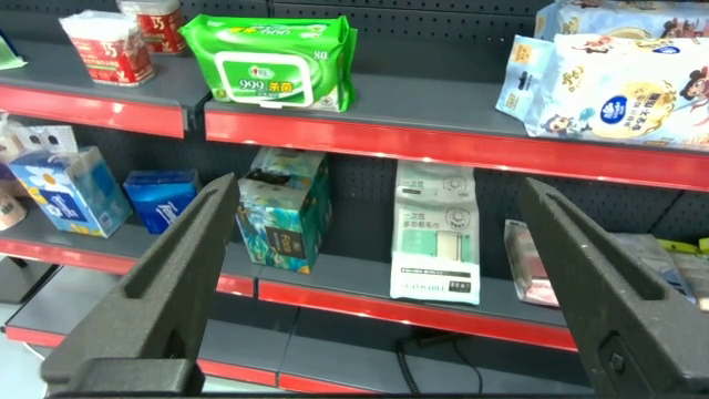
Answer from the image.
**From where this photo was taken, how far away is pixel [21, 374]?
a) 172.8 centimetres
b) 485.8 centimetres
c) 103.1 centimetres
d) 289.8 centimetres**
c

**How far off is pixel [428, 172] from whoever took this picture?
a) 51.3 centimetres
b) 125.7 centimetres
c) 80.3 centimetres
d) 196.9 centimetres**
c

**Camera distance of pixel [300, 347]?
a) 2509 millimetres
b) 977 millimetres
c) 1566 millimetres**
b

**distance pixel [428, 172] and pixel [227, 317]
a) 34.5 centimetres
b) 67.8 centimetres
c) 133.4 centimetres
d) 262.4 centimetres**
b

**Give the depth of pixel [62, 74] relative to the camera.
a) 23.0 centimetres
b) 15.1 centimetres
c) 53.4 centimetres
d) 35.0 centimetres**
c

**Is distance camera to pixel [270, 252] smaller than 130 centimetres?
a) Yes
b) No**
a

